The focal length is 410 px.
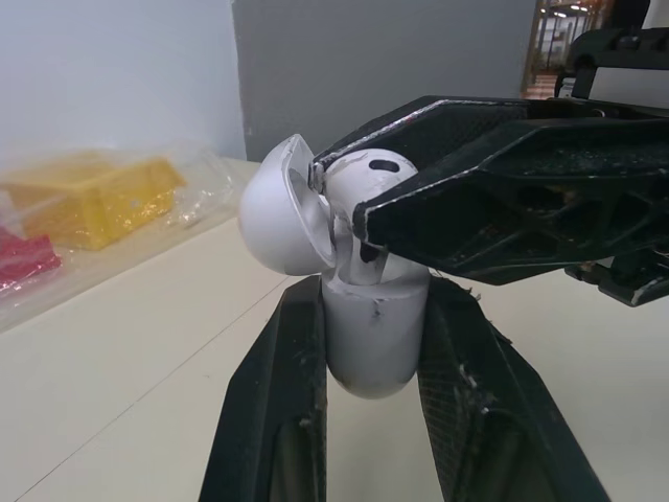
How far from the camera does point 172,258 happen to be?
44.4 centimetres

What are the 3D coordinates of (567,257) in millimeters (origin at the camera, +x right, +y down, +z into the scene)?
(40, 1, 71)

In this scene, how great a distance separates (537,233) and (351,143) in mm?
38

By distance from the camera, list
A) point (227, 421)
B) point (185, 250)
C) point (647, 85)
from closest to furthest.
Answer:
point (227, 421)
point (647, 85)
point (185, 250)

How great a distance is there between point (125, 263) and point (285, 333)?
0.428 m

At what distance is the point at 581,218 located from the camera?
68 millimetres

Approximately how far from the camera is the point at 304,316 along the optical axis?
72 mm

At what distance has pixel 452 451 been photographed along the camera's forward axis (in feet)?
0.215

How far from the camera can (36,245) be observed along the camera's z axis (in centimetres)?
44.4

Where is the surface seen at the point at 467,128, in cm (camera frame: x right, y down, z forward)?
(2.7, -2.6, 8.6)

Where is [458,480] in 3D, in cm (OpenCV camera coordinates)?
(1.9, 3.6, 6.5)

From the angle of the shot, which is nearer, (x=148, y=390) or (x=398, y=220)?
(x=398, y=220)

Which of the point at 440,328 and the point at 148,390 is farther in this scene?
the point at 148,390

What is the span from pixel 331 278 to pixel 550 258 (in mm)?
39

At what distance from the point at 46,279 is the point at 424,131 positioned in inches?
17.89

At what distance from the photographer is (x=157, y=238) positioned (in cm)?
48.7

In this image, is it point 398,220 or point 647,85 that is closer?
point 398,220

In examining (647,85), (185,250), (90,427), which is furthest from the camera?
(185,250)

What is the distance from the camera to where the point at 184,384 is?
0.275 metres

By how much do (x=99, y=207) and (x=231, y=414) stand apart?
1.634 feet

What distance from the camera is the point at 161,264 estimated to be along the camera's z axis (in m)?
0.433

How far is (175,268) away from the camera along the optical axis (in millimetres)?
426
